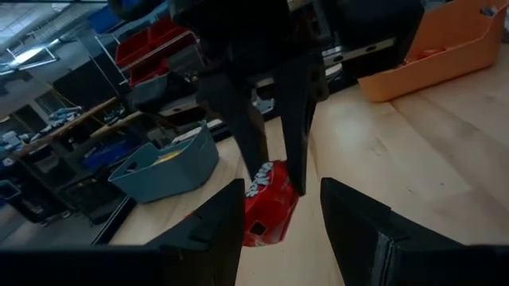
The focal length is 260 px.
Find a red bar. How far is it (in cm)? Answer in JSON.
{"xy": [266, 202], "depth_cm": 12.7}
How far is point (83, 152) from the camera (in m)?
3.057
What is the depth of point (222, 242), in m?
0.067
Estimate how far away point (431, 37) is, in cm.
45.3
